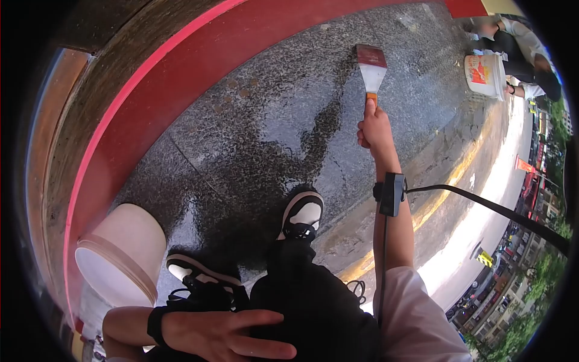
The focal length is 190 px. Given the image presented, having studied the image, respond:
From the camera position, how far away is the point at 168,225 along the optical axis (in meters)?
0.414

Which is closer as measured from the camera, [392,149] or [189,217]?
[392,149]

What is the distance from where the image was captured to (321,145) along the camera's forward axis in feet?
1.484

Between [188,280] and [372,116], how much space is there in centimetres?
62.8

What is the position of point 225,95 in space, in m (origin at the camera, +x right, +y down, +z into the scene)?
(-0.151, -0.186, 0.347)

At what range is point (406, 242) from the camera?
0.266 m

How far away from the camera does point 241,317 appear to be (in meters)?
0.118

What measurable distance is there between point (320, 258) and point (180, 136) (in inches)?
29.62

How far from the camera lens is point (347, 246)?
819 millimetres

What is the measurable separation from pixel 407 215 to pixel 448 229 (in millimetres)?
1333

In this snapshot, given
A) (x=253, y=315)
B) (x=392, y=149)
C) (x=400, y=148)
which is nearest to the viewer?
(x=253, y=315)

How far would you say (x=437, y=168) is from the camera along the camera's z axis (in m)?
0.803

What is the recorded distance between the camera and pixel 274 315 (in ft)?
0.390

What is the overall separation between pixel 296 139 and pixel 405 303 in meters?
0.390

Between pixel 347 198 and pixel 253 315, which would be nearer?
pixel 253 315

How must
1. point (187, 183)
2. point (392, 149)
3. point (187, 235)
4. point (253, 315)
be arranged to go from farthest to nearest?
point (187, 235) > point (187, 183) > point (392, 149) > point (253, 315)

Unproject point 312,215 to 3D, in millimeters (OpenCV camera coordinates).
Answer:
(41, 82, 452)

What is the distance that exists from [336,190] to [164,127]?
0.474 metres

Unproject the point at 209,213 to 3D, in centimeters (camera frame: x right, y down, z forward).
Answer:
(-22.1, 8.2, 43.7)

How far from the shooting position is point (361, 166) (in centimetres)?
50.9

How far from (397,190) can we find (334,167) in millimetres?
243

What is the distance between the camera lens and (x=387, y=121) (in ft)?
1.040
